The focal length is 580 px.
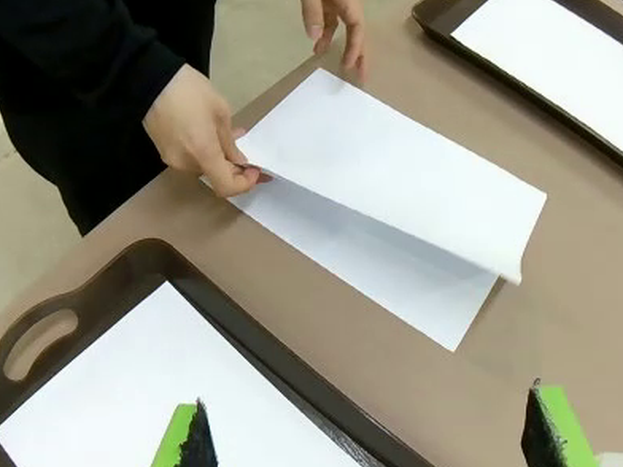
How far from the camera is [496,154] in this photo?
24.25 inches

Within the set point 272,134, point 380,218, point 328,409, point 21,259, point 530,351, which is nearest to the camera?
point 328,409

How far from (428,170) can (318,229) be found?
0.14 metres

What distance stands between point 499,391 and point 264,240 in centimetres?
25.9

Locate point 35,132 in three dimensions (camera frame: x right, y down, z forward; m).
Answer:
(-0.377, -0.136, 0.713)

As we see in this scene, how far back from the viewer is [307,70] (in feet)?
2.14

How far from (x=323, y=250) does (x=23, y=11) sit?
1.123 feet

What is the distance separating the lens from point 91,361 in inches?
18.26

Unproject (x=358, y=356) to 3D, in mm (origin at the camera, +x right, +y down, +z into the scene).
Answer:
(40, 108, 492)

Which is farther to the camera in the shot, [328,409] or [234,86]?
[234,86]

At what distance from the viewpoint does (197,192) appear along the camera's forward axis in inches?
22.00

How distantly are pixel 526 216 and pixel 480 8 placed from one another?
33.5 centimetres

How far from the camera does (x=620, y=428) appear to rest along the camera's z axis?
472 mm

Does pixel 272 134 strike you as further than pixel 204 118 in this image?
Yes

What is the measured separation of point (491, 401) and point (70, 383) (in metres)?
0.37

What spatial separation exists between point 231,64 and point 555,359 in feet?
5.37

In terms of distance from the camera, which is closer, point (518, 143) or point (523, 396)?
point (523, 396)

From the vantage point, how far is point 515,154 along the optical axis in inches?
24.36

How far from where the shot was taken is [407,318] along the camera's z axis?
0.51 m

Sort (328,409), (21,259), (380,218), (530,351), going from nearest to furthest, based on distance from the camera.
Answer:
(328,409) → (530,351) → (380,218) → (21,259)

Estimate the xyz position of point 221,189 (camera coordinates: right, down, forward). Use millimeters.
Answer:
(-78, -38, 491)

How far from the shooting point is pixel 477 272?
0.54 m

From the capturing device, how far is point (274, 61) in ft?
6.28
